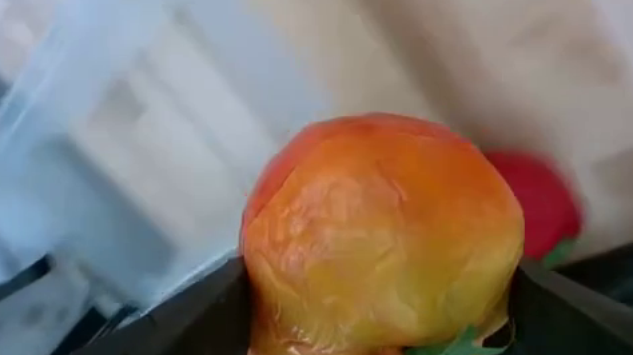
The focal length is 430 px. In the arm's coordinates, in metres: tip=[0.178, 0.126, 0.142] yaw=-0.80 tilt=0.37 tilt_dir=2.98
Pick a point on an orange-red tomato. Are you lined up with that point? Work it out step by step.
Orange-red tomato: at (381, 255)
Going straight down, the gripper lands at: (380, 278)
Error right in the picture ≈ 0.003 m
Error up in the picture ≈ 0.020 m
Picture right, in the arm's axes = (cos(yaw), sin(yaw)) = (cos(-0.80), sin(-0.80)) = (0.697, -0.717)
Picture up, in the arm's axes = (-sin(yaw), cos(yaw)) = (0.717, 0.697)
Move = error right · picture right + error up · picture up = 0.003 · (0.697, -0.717) + 0.020 · (0.717, 0.697) = (0.016, 0.012) m
Target = tip + move = (0.178, 0.126) + (0.016, 0.012) = (0.194, 0.138) m
Distance to move = √(0.016² + 0.012²) = 0.02000 m
Lined up (within 0.02 m)? 0.02000 ≥ 0.02, so no
